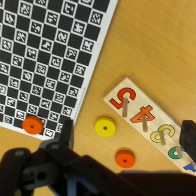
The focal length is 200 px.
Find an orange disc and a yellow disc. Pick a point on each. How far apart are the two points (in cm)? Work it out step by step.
Orange disc: at (124, 159), depth ≈ 36.7 cm
Yellow disc: at (105, 127), depth ≈ 35.3 cm
Offset across the image ≈ 7.1 cm
Depth offset = 36.7 - 35.3 = 1.4 cm
Total distance = √(offset across the image² + depth offset²) = √(7.1² + 1.4²) = 7.2 cm
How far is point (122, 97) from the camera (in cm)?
31.3
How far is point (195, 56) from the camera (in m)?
0.28
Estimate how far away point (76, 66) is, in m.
0.31
